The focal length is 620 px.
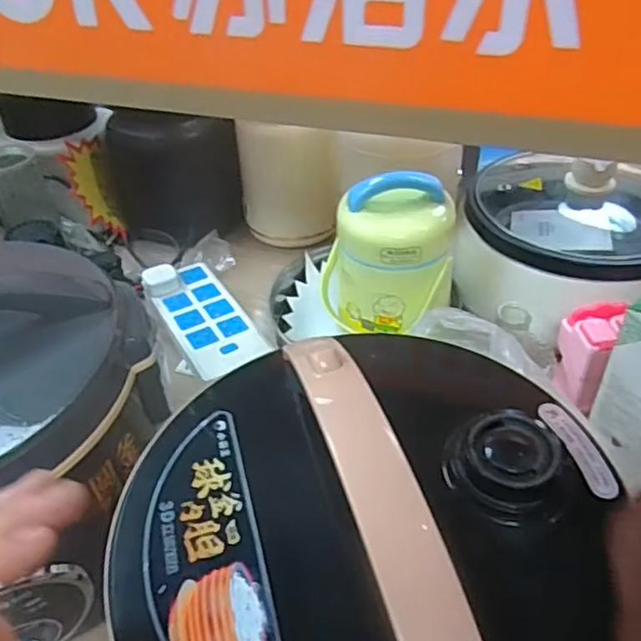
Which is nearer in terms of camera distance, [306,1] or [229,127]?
[306,1]

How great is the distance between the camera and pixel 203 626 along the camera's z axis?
0.291m

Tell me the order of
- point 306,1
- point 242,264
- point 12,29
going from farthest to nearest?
point 242,264
point 12,29
point 306,1

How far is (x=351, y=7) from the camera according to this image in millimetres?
436

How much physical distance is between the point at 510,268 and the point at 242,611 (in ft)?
1.845

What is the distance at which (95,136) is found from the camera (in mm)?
906

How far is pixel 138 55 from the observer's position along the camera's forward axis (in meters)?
0.512

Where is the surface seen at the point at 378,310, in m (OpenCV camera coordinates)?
(0.064, -0.012, 0.692)

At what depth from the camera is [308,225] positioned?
0.947 meters

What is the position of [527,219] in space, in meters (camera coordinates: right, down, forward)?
(0.285, -0.139, 0.858)

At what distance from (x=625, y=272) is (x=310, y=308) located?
1.239 ft

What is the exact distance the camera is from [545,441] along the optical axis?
1.081ft

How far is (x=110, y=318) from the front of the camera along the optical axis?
1.578 ft

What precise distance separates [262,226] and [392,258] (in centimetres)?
36.0

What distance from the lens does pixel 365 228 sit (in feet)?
2.173

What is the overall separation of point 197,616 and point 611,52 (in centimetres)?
68.5

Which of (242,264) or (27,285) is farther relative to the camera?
(242,264)

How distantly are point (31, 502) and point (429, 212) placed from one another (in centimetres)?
52.2

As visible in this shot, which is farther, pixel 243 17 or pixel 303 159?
pixel 303 159

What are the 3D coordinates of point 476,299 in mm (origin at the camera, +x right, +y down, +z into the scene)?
(194, -27, 780)

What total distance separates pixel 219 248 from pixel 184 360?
222 millimetres

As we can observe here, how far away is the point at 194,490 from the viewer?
1.133 ft

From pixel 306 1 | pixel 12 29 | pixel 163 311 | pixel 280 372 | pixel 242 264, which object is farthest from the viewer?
pixel 242 264
